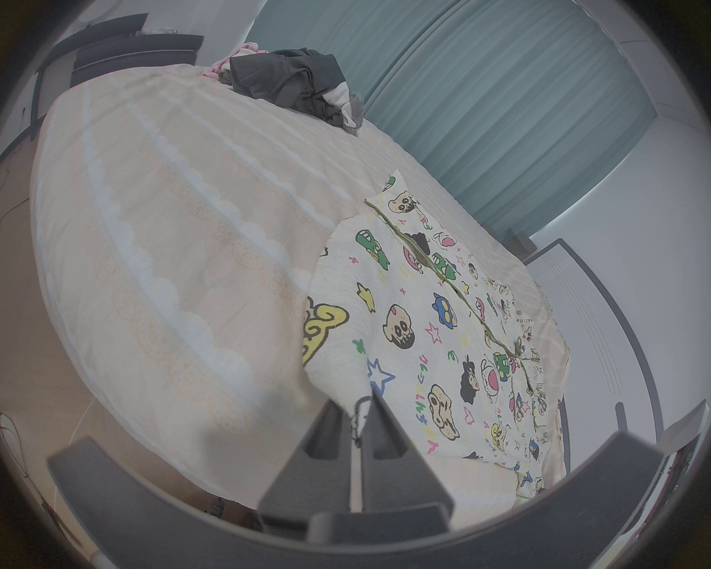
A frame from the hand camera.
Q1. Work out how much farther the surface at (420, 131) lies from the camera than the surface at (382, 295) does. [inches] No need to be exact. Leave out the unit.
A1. 40

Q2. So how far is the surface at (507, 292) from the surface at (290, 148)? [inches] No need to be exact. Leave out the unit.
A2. 25

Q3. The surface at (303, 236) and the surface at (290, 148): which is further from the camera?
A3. surface at (290, 148)

